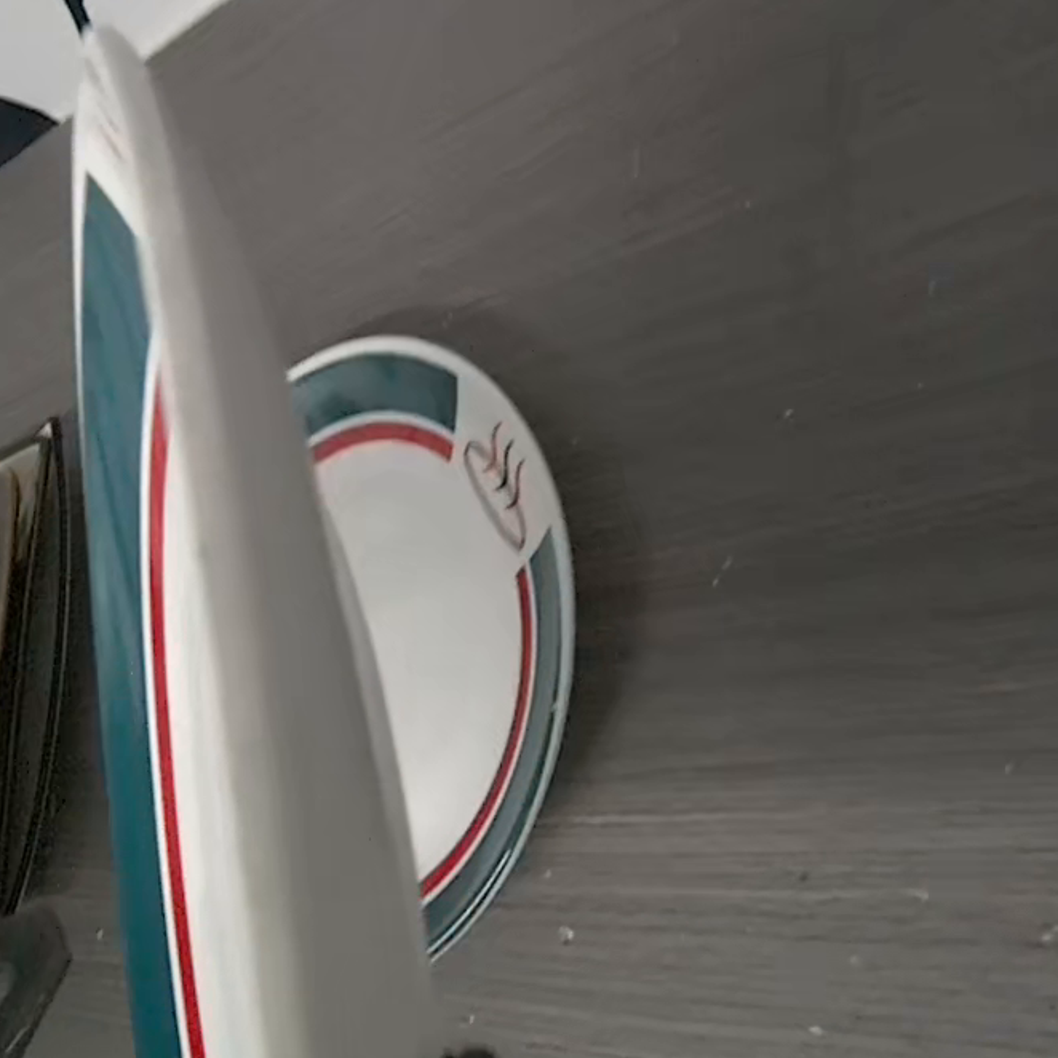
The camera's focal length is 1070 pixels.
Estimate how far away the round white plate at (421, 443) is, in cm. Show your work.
True span ≈ 16.0 cm
Edges: (399, 338), (522, 843)
Apparent span = sqrt((522 - 399)^2 + (843 - 338)^2) = 520 px
Distance from the camera = focal length * true span / apparent span = 1070 * 16.0 / 520 = 32.9 cm
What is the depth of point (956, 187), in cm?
26.9
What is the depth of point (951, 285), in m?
0.264
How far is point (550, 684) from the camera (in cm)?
29.6
